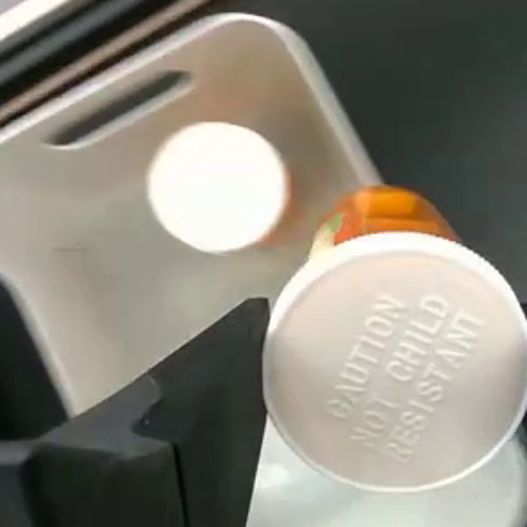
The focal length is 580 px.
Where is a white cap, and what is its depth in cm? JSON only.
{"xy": [399, 336], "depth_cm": 9.0}
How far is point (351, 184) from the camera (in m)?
0.263
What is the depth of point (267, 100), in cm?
25.4
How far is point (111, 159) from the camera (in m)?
0.248
